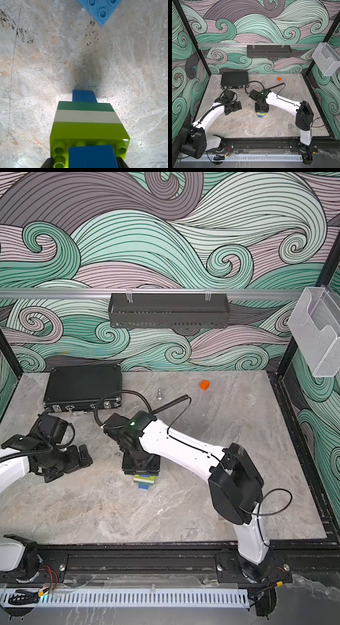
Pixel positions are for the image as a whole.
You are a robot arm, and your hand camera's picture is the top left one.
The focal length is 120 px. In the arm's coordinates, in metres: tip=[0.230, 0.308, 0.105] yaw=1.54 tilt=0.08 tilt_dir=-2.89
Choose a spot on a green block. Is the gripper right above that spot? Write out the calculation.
Green block: pixel (88, 129)
Where the gripper would land: (84, 106)
Offset right in the image ≈ 0.003 m
Offset up in the image ≈ 0.024 m (measured in the arm's xy plane; from this camera angle, the point appears below the landing spot)
Image right, in the arm's axes = (cos(yaw), sin(yaw)) = (cos(1.54), sin(1.54)) = (0.031, 1.000)
Image up, in the arm's axes = (-sin(yaw), cos(yaw)) = (-1.000, 0.031)
Move = offset right · image right + offset up · image up = 0.003 · (0.031, 1.000) + 0.024 · (-1.000, 0.031) = (-0.024, 0.004) m
Goal = tip + move = (0.230, 0.308) + (-0.024, 0.004) = (0.206, 0.312) m
Length of the move = √((-0.024)² + 0.004²) = 0.024 m
Lined up (within 0.02 m)? 0.024 ≥ 0.02, so no
